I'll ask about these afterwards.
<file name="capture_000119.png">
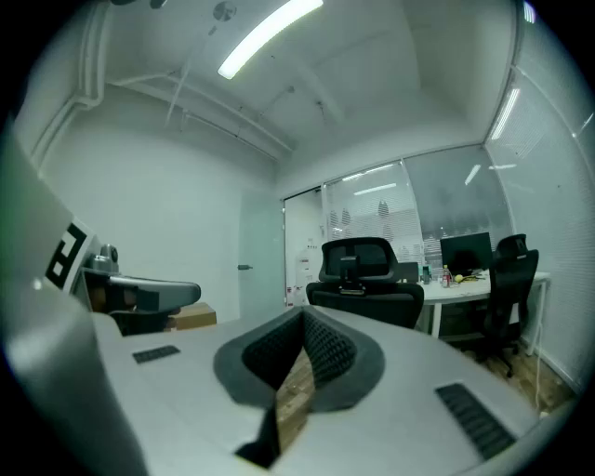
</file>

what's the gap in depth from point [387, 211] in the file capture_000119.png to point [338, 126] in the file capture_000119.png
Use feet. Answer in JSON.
{"estimate_ft": 1.7}
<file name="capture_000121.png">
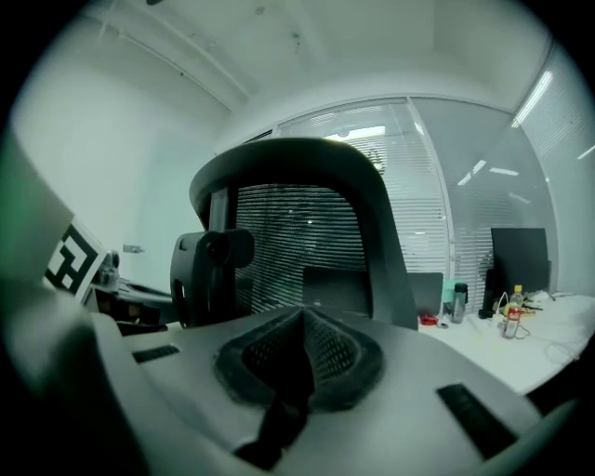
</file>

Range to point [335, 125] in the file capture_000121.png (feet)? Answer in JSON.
{"estimate_ft": 3.3}
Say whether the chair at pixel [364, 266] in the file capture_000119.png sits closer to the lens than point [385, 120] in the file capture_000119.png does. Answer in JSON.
{"estimate": true}
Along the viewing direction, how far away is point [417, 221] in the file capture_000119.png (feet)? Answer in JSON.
{"estimate_ft": 4.7}
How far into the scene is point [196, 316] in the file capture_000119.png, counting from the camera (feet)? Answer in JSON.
{"estimate_ft": 3.8}
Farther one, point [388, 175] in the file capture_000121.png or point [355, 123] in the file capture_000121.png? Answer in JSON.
{"estimate": "point [355, 123] in the file capture_000121.png"}
